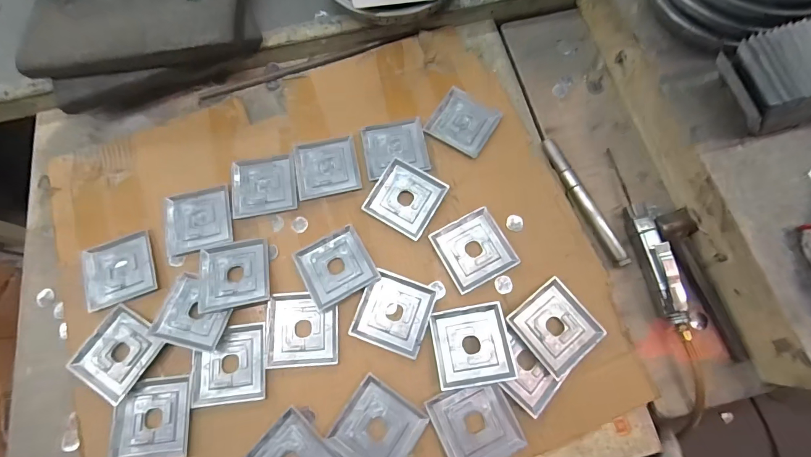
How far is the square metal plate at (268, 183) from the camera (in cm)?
51.6
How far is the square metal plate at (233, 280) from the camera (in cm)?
47.4
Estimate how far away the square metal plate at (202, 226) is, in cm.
50.3
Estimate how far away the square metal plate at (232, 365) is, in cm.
44.5
